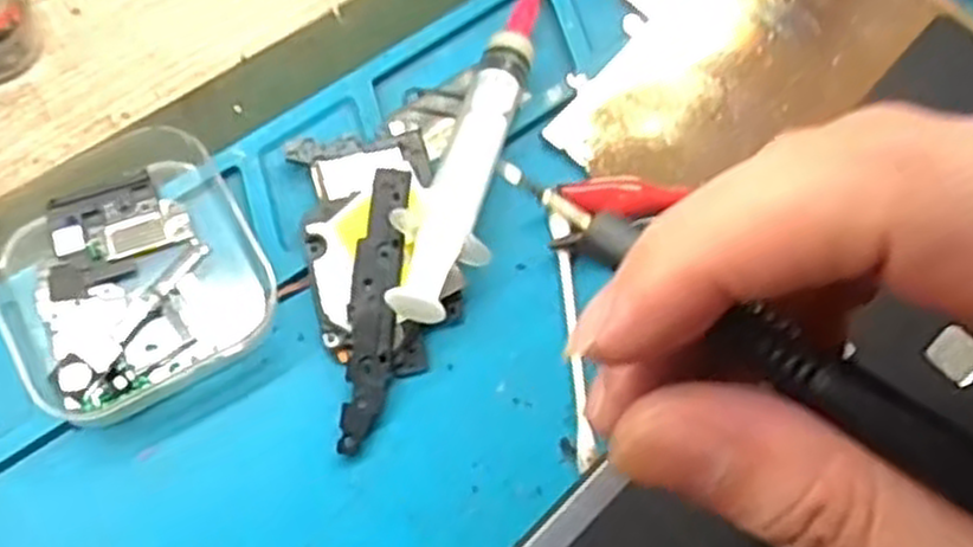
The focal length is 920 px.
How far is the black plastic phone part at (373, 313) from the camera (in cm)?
22.7
